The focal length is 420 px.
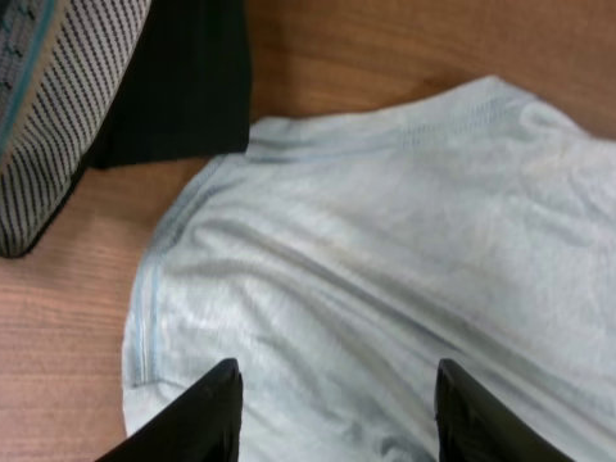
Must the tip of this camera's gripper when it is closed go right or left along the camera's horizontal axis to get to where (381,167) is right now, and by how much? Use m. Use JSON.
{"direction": "right", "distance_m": 0.031}

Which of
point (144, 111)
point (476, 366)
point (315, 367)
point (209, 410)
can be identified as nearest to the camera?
point (209, 410)

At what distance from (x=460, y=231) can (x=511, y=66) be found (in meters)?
0.096

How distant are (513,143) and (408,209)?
2.93 inches

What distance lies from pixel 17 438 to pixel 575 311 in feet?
1.024

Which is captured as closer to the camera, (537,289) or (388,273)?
(388,273)

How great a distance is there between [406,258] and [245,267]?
8.6 cm

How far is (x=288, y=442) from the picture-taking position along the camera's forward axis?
22.5cm

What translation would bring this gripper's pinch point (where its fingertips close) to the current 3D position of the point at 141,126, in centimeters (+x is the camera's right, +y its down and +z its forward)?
(-5.9, -6.7, 4.1)

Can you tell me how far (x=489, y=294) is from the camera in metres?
0.239

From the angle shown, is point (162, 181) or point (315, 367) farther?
point (315, 367)

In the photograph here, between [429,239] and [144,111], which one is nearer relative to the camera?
[144,111]

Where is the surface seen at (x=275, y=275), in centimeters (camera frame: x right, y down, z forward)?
(-1.6, 2.2, 21.1)

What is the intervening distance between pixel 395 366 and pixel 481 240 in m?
0.087

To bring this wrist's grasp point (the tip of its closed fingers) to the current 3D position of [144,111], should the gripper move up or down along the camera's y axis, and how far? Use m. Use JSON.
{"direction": "up", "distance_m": 0.071}

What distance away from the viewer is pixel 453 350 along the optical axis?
0.785 ft

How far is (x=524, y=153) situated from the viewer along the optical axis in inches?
9.07

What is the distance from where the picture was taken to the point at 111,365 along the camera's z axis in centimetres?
20.1

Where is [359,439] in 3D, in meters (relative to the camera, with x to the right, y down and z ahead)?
(0.030, 0.119, 0.234)

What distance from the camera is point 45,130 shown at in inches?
4.43

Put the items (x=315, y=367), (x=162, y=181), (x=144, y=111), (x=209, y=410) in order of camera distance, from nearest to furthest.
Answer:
(x=209, y=410)
(x=144, y=111)
(x=162, y=181)
(x=315, y=367)

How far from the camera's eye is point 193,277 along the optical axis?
203 mm

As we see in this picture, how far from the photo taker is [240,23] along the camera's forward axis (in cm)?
13.1

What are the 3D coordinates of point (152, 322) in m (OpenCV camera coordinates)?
(-0.073, 0.043, 0.202)

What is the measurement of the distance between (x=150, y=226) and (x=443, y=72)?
165 mm

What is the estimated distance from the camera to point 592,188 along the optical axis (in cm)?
24.4

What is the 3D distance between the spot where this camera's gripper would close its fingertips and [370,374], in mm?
145
